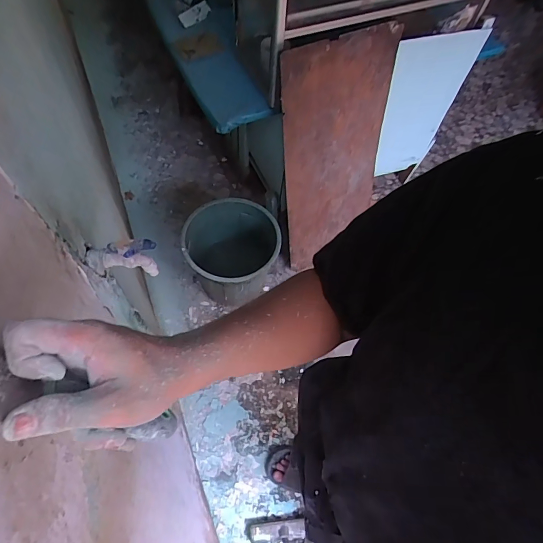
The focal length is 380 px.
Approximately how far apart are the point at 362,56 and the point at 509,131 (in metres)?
1.69

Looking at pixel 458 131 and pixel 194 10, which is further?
pixel 458 131

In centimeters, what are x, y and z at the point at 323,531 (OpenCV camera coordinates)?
(7.3, 36.6, 53.4)

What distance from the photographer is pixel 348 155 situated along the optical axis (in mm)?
1395

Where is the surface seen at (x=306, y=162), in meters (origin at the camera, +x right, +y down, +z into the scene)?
(0.117, -0.369, 1.286)

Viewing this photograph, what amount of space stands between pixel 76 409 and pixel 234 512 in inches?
51.43

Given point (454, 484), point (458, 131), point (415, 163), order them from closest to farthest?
point (454, 484) → point (415, 163) → point (458, 131)

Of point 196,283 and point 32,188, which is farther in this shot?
point 196,283

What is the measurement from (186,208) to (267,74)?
81.8 centimetres

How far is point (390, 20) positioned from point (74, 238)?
41.43 inches

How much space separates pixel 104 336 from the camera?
0.775 ft

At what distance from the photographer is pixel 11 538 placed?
0.732 feet

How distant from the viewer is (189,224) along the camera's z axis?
142.2 cm

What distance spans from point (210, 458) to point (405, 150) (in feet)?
4.85

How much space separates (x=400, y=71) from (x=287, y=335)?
118.9cm

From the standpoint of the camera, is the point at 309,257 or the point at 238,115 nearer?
the point at 238,115

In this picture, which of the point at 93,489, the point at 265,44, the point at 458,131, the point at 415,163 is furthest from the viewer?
the point at 458,131

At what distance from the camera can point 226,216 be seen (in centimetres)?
146.9

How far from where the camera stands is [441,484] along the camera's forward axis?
24.3 centimetres

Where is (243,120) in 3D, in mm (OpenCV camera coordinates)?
(-85, -460, 1157)

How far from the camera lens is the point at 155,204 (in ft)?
5.95

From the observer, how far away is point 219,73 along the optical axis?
1.25m

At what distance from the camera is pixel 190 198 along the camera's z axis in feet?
6.10
